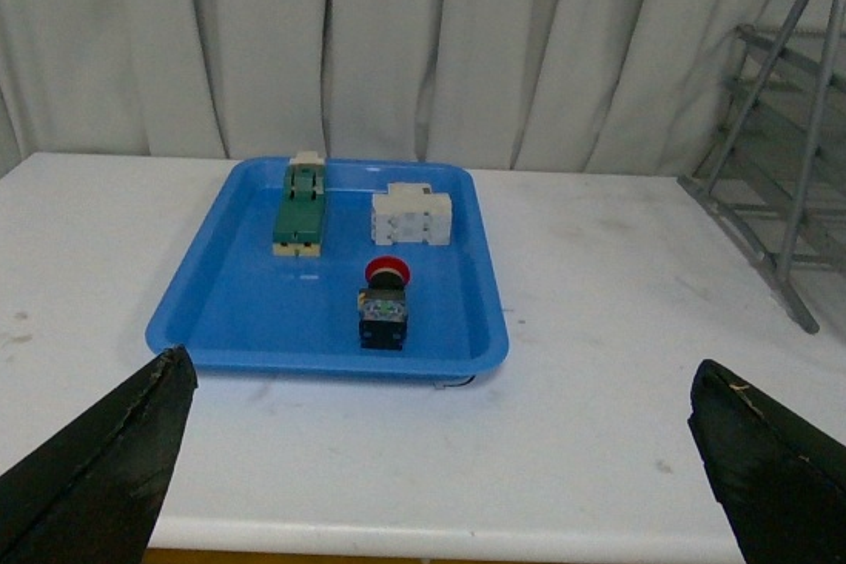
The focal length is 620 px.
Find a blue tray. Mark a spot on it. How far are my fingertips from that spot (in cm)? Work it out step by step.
Where the fingertips would meet: at (430, 354), depth ≈ 10.2 cm
Blue tray: at (248, 308), depth ≈ 51.4 cm
Ahead = object depth - fingertip depth = 51.4 - 10.2 = 41.2 cm
Right of the fingertips ≈ -11.6 cm
Down from the fingertips ≈ 4.9 cm
Straight-line distance = √(ahead² + right² + down²) = √(41.2² + (-11.6)² + 4.9²) = 43.1 cm
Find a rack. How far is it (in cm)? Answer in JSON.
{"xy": [806, 161], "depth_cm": 51.0}
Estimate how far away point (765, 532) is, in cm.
8.3
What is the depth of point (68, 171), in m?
0.717
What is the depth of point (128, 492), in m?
0.080
